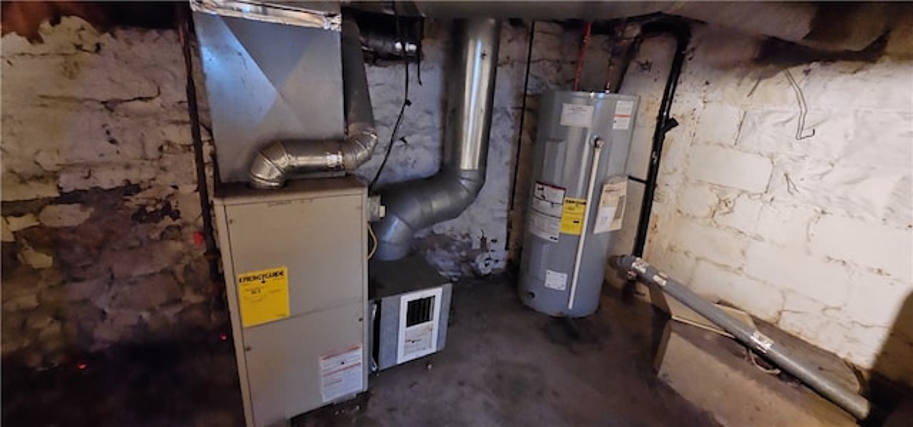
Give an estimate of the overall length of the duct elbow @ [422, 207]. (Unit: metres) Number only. 0.71
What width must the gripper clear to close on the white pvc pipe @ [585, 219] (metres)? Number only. 0.02
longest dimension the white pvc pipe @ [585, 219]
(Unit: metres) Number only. 0.92
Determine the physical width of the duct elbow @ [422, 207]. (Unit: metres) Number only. 0.26
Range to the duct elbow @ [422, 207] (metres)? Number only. 2.42
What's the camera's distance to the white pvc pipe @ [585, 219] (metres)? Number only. 2.49
